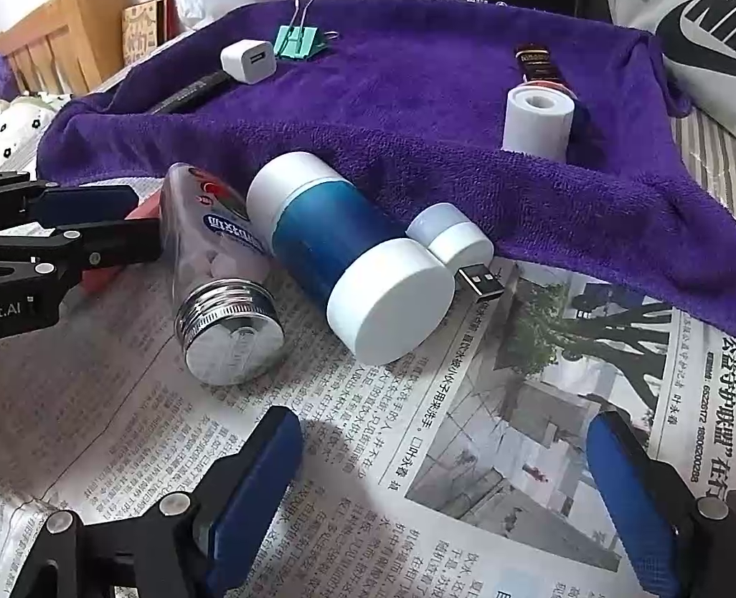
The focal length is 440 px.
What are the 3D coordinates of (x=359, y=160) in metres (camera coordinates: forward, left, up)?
(0.152, 0.004, 0.049)

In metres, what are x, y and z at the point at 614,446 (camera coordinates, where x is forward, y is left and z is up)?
(0.085, -0.055, -0.034)

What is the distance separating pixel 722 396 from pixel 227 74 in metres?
0.330

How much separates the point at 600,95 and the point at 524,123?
0.108 meters

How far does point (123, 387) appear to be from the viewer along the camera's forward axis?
0.140 metres

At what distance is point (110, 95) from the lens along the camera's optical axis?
246 millimetres

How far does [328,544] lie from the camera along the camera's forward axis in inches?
4.00

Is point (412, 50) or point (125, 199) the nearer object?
point (125, 199)

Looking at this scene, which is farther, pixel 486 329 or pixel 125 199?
pixel 125 199

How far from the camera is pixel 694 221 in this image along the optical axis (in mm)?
109

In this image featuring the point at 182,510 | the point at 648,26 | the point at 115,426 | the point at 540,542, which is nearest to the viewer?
the point at 182,510

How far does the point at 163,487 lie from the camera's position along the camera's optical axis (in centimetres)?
11.5

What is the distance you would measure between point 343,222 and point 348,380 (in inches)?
1.84

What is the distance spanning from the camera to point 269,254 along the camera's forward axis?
14.7 centimetres

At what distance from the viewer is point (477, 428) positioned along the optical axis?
0.118m

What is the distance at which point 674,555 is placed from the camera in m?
0.053

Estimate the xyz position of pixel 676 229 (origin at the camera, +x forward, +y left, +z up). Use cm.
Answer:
(11.3, -9.6, 2.3)

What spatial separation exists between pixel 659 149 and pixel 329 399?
14.7 cm

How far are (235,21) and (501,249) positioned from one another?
12.86 inches

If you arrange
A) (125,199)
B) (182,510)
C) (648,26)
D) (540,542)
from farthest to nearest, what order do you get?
(648,26)
(125,199)
(540,542)
(182,510)

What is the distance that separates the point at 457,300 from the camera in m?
0.146

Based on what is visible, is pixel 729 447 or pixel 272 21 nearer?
pixel 729 447
